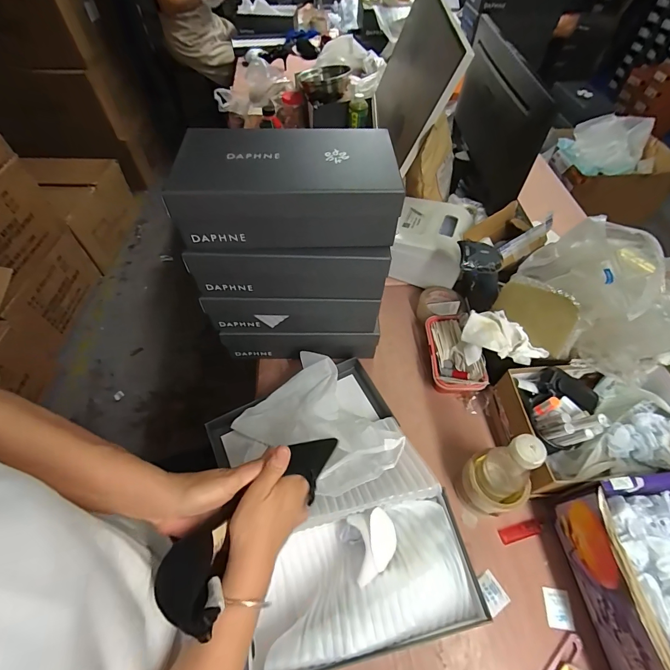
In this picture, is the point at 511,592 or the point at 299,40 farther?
the point at 299,40

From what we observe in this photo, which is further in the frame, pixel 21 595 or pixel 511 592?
pixel 511 592

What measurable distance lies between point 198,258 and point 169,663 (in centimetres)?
44.5

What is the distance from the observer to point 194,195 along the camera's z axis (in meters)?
0.432

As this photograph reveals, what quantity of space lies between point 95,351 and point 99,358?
0.032 metres

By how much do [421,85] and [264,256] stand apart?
0.993m

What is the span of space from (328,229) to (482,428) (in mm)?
464

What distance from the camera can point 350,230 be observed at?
0.490 metres

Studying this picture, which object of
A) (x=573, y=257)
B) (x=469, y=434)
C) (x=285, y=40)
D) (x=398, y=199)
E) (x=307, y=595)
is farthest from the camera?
(x=285, y=40)

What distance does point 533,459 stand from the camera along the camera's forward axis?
455 mm

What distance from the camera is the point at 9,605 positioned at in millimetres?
209

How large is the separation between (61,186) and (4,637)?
174.3 centimetres

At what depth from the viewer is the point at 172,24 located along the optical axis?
1.454m

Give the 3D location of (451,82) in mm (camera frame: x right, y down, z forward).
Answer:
(218, -470, 644)

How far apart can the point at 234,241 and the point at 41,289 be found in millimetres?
1231

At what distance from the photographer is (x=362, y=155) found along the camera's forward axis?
479 millimetres

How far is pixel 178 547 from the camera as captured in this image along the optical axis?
1.147 feet

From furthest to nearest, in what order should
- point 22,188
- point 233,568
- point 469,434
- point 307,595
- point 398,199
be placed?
point 22,188 → point 469,434 → point 307,595 → point 398,199 → point 233,568

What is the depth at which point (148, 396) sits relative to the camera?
1421 millimetres

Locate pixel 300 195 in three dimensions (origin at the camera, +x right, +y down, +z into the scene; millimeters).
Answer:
(-43, -175, 442)

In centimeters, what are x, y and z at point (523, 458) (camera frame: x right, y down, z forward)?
(24.0, 15.6, 46.1)

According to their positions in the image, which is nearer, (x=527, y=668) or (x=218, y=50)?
(x=527, y=668)

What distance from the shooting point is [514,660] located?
49.5cm
